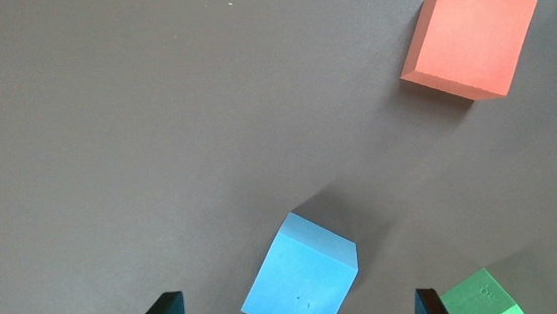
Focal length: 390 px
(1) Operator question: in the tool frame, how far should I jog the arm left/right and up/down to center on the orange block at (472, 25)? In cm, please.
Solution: It's 10.1 cm to the right and 12.9 cm up.
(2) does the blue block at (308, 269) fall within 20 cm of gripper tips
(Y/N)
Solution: Y.
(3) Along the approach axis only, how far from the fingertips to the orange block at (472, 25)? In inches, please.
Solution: 3.5 in along the approach axis.
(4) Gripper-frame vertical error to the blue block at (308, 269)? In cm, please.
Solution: The up/down offset of the blue block at (308, 269) from the tool axis, in the gripper's frame, is 2.7 cm down.
